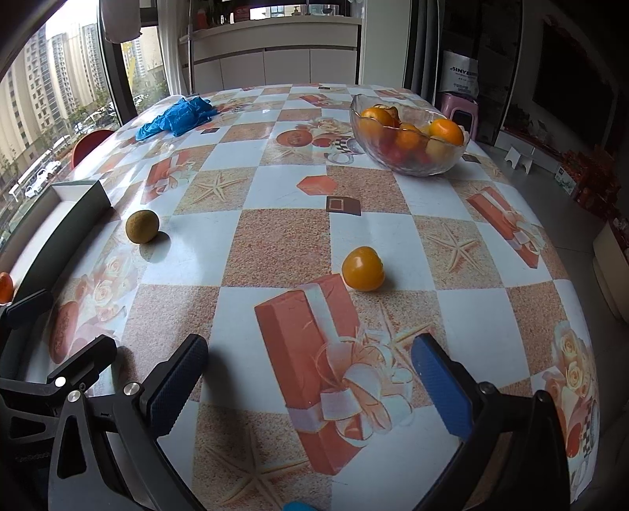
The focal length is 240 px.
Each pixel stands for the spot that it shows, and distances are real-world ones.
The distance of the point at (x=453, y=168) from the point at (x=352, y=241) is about 17.7 cm.
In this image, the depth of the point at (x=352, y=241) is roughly 15.3 cm.
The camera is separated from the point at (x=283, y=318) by 12.2 cm.
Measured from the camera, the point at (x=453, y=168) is 21.8 cm away.
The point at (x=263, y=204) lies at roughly 17.5 cm from the camera.
